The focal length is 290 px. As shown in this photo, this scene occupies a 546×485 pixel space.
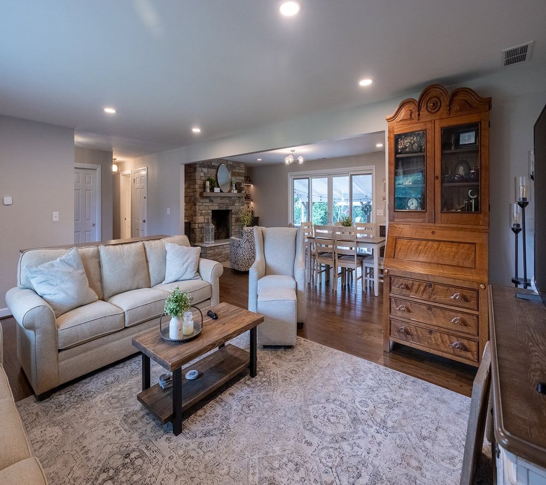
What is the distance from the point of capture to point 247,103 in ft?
10.5

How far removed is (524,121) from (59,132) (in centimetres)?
543

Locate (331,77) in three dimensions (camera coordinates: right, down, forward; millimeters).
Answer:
(524, -1478, 2564)

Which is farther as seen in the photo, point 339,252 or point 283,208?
point 283,208

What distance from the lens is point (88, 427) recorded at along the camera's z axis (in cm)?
175

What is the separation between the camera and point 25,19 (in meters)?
1.77

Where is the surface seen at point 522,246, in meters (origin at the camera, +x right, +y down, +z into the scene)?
(2.16, 0.04, 2.49)

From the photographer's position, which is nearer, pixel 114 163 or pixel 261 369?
pixel 261 369

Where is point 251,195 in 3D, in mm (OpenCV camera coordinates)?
(-674, -1467, 8969)

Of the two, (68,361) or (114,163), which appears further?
(114,163)

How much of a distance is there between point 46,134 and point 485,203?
527 cm

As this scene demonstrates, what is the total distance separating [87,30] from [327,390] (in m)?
2.96

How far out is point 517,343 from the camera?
1044 millimetres

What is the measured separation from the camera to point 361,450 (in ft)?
5.21

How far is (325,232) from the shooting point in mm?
5078

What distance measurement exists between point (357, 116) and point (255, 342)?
273cm

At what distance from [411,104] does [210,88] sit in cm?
193

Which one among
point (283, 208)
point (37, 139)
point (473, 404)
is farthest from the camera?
point (283, 208)

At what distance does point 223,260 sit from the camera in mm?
6863

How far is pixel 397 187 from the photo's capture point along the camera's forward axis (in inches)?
113

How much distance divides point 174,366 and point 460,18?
8.80 feet

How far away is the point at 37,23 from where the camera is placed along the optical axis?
1.81 meters

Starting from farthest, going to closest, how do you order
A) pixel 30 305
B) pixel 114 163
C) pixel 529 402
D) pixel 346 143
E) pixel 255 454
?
pixel 114 163 > pixel 346 143 > pixel 30 305 > pixel 255 454 > pixel 529 402
